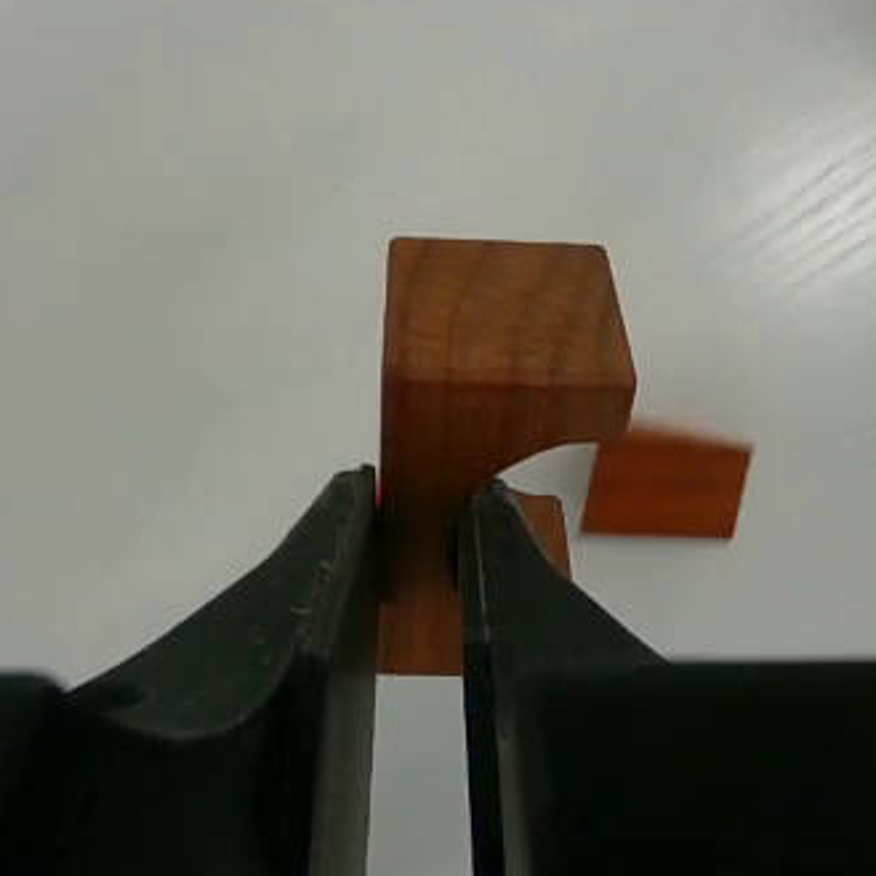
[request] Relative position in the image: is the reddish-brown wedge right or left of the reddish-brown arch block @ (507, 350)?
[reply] right
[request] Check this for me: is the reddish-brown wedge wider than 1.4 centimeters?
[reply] yes
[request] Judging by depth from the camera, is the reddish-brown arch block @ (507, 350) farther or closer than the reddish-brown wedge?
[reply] closer
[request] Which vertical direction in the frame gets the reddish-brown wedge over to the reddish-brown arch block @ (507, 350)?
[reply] up
